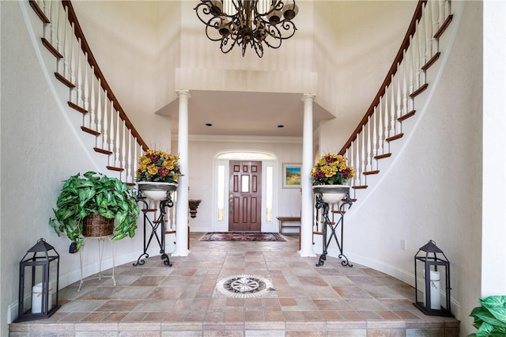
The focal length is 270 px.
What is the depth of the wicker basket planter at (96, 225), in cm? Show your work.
Opposite edges: (82, 225), (114, 225)
Actual size: about 29.8 cm
Size in the image = 114 - 82 = 32 px
Distance from the camera = focal length * actual size / size in the image = 270 * 29.8 / 32 = 251.4 cm
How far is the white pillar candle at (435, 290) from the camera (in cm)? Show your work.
Opposite edges: (435, 271), (435, 309)
Actual size: about 30.6 cm
Size in the image = 309 - 271 = 38 px
Distance from the camera = focal length * actual size / size in the image = 270 * 30.6 / 38 = 217.4 cm
